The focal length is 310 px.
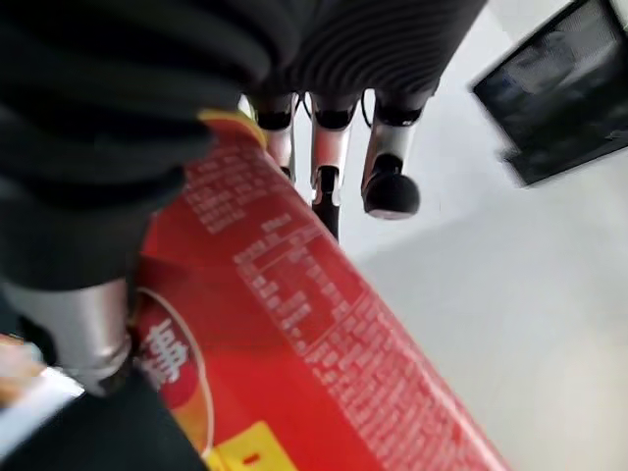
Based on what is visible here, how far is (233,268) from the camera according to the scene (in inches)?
3.41

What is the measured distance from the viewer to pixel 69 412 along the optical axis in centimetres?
8.5

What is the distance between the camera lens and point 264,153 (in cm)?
10.6

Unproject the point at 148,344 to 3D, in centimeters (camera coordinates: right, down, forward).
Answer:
(-4.1, 2.6, 8.6)

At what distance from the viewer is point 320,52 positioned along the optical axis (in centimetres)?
7.2

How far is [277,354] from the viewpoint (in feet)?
0.269

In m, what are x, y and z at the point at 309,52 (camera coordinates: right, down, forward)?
(0.002, -0.045, 0.071)

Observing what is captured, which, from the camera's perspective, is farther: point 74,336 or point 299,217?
point 299,217

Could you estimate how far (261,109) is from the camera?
0.429 feet

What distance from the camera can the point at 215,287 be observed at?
0.085 m

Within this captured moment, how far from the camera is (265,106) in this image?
126mm

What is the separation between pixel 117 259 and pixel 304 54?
0.200 feet

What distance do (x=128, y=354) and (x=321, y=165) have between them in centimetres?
12.8

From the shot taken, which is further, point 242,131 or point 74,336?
point 242,131

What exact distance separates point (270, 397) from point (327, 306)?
0.028 meters

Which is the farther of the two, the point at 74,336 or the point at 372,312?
the point at 372,312

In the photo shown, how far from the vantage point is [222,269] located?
0.283ft

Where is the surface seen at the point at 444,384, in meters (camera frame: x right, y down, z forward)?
(0.044, 0.041, 0.095)

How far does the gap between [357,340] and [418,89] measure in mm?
79

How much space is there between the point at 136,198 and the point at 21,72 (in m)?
0.021
